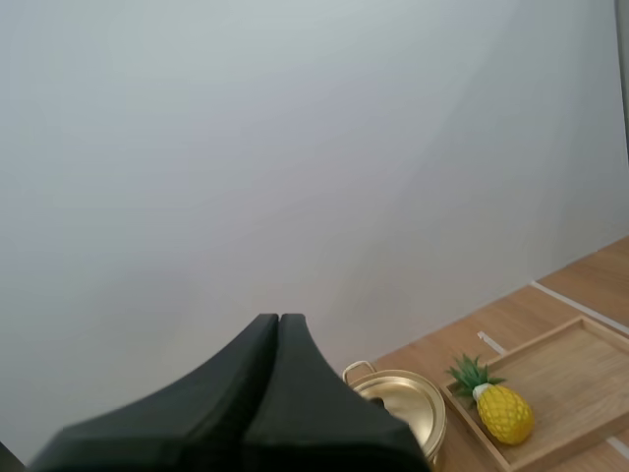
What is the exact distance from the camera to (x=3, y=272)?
0.522 metres

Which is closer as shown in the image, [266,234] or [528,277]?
[266,234]

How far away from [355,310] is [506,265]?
0.311 metres

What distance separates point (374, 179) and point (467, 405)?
366 millimetres

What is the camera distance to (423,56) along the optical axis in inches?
23.41

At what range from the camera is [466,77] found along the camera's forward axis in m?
0.621

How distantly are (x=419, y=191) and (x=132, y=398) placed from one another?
1.936ft

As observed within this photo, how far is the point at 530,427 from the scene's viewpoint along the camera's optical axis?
459 millimetres

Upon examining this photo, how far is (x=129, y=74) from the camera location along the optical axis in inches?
19.67

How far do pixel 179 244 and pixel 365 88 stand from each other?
36.8cm

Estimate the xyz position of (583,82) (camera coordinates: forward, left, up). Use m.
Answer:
(0.676, -0.470, 0.265)

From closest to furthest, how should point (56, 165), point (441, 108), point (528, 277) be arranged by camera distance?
point (56, 165) < point (441, 108) < point (528, 277)

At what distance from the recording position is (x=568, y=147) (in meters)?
0.704

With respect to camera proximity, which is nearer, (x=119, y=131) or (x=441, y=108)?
(x=119, y=131)

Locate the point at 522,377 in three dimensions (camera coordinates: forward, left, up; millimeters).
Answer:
(557, -297, -215)

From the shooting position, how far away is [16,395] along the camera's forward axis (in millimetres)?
575

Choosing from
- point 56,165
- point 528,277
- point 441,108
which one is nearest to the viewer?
point 56,165

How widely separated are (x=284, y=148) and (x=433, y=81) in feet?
0.867

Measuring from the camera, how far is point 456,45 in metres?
0.603

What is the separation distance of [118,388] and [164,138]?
41.0cm

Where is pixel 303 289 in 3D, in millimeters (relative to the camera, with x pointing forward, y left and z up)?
(649, 28, -99)

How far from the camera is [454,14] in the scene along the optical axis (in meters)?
0.589

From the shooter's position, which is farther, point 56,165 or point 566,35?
point 566,35
